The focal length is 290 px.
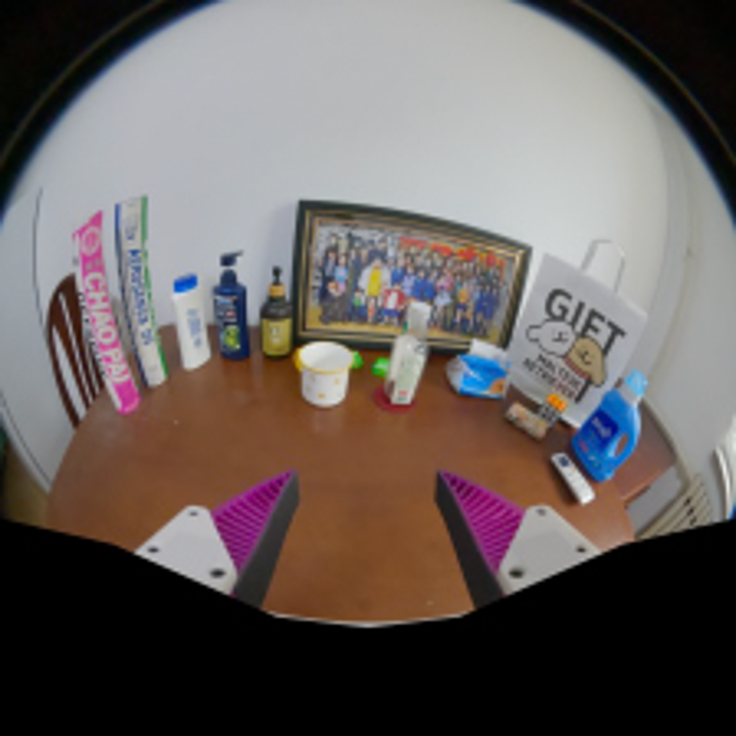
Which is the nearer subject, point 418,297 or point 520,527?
point 520,527

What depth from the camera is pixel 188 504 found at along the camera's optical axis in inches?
12.26

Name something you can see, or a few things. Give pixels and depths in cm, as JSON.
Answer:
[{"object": "white cup", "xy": [323, 372], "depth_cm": 47.6}, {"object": "gift bag", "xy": [583, 336], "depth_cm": 51.1}, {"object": "blue bottle", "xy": [231, 310], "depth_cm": 52.8}]

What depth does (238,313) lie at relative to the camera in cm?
53.8

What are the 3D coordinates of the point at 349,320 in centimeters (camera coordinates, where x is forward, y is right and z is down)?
(68.2, -4.8, -11.0)

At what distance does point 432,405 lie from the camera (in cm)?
58.2

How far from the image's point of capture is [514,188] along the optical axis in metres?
0.602

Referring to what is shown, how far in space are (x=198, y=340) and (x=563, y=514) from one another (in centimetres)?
80.3

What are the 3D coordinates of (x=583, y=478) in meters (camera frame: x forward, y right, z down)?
(0.417, 0.426, 0.223)

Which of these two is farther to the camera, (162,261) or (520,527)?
(162,261)

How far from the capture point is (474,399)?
2.031ft

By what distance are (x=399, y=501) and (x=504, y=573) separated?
0.358 metres

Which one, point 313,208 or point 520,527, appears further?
point 313,208

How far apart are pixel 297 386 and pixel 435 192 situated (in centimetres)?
56.4

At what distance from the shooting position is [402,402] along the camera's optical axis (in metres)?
0.558

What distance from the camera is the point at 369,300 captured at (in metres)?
0.667

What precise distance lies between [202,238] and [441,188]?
24.10 inches

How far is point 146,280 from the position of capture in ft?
1.247
